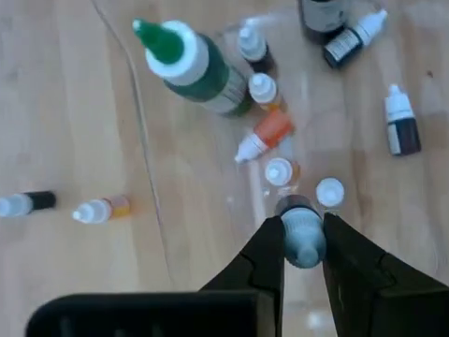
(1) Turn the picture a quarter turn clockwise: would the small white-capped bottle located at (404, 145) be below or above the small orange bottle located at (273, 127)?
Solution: below
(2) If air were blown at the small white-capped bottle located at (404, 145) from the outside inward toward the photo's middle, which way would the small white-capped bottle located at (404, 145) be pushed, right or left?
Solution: left
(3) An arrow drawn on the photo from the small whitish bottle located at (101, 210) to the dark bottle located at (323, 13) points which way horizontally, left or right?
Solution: right
